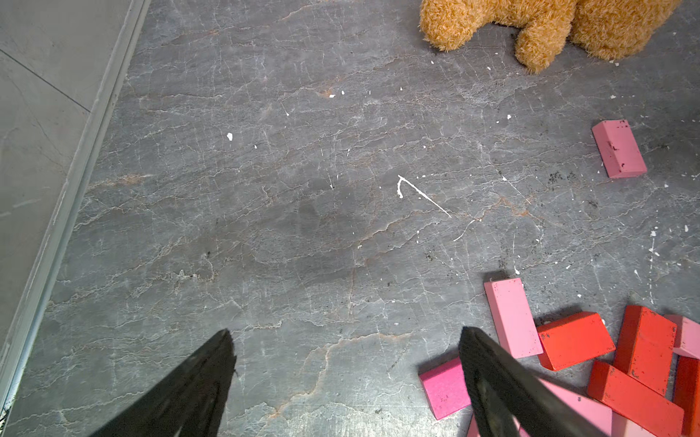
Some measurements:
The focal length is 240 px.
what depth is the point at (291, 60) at 31.3 centimetres.
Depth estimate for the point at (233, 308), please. 23.0 centimetres.
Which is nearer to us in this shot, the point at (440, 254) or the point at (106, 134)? The point at (440, 254).
